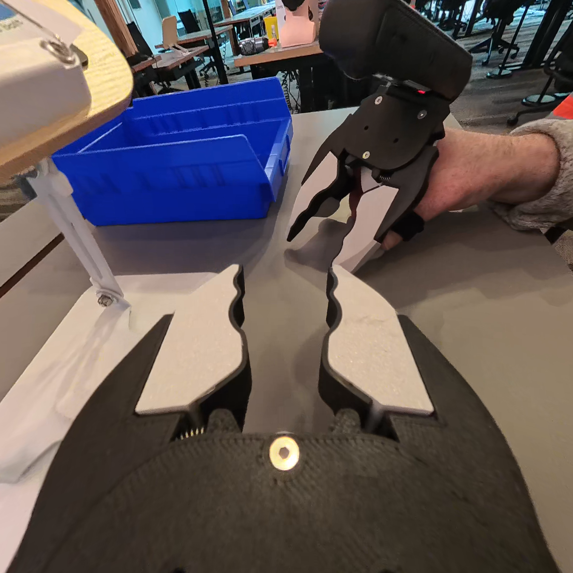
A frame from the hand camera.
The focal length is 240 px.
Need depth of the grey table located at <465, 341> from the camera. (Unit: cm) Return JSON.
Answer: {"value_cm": 17.7}
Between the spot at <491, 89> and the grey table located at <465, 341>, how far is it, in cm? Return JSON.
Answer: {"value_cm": 379.6}
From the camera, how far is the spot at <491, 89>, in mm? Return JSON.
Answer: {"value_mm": 2559}
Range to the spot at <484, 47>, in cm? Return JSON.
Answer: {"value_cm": 346.4}
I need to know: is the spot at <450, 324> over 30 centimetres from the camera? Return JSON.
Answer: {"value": false}
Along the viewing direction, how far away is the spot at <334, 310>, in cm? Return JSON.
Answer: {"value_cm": 9.8}
